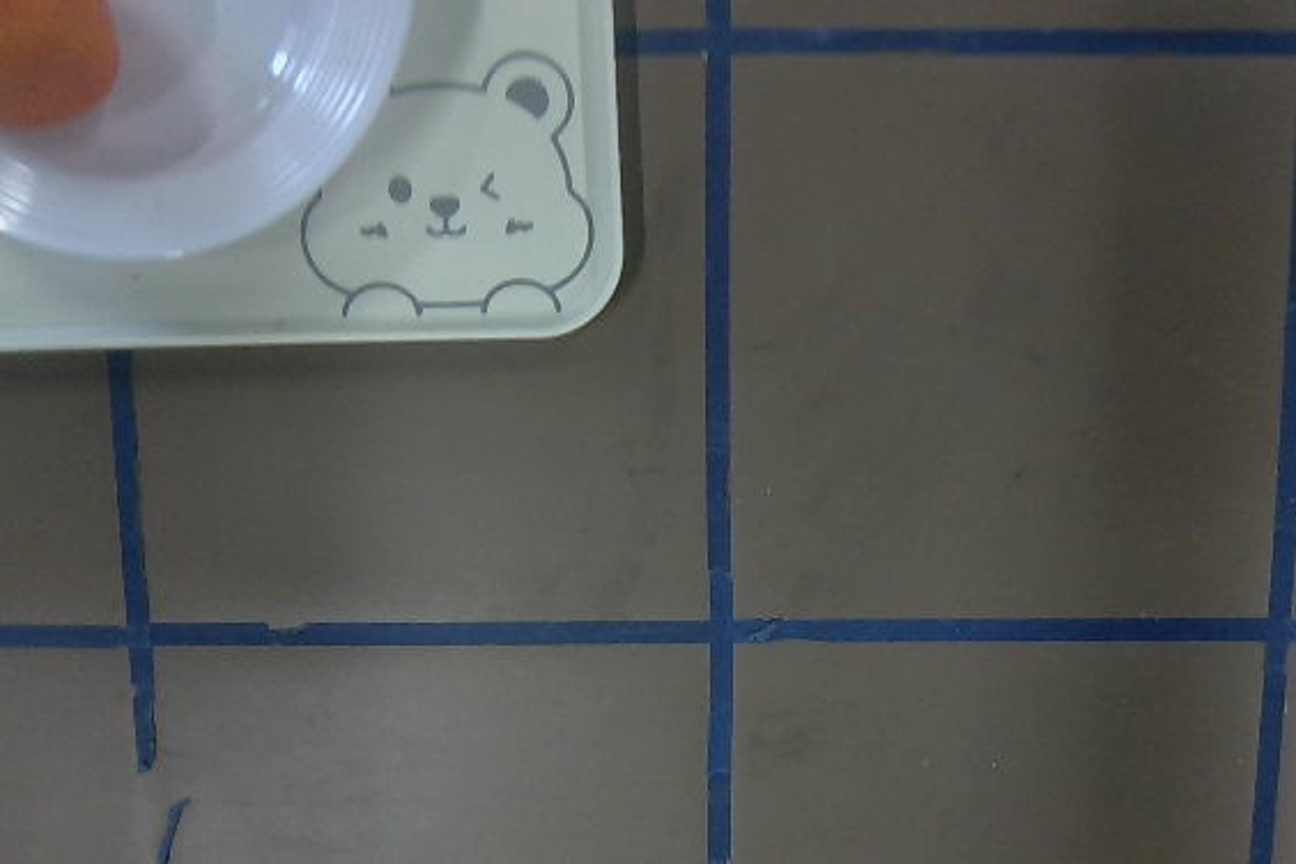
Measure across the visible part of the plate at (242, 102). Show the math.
Actual size ≈ 13.1 cm
Edge pixels: (37, 129), (366, 129)
Size in pixels = 366 - 37 = 329 px
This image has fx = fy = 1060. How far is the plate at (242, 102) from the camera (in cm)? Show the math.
Depth = focal length · actual size / size in pixels = 1060 · 13.1 / 329 = 42.2 cm
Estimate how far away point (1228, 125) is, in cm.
42.6
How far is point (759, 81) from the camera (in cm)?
42.2
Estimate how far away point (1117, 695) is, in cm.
45.9
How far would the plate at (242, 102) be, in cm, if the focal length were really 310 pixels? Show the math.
Depth = focal length · actual size / size in pixels = 310 · 13.1 / 329 = 12.3 cm
